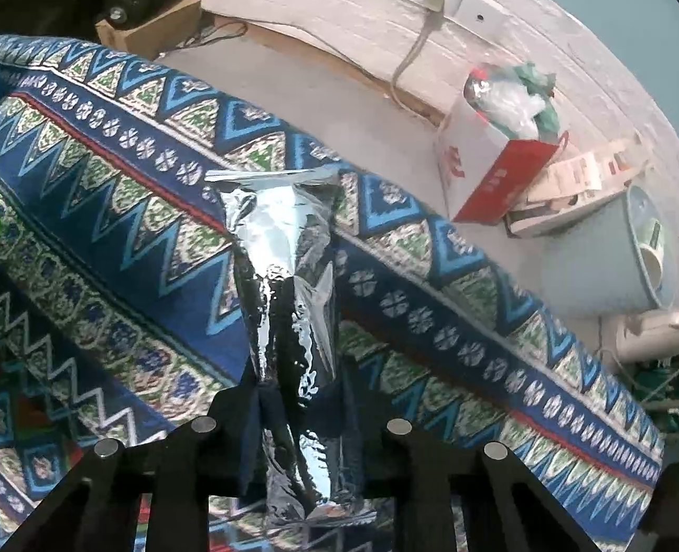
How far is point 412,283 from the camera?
0.128 meters

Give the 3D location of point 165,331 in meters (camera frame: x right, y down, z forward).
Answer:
(-0.071, 0.023, 0.118)

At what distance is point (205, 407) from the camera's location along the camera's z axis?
117 mm

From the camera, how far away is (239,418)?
78 mm

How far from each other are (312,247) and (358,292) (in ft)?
0.105

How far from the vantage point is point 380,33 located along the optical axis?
1.735ft

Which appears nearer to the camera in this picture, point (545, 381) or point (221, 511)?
point (221, 511)

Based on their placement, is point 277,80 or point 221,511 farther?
point 277,80

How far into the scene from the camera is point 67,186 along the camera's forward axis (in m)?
0.114

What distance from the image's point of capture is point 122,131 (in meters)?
0.120

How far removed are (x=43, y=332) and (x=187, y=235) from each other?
88mm

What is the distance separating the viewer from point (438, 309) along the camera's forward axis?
129 mm

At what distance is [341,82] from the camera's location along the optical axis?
645mm

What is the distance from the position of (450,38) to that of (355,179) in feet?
1.880

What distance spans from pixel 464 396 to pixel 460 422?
0.041ft

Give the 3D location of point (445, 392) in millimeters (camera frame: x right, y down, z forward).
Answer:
(47, 50, 129)
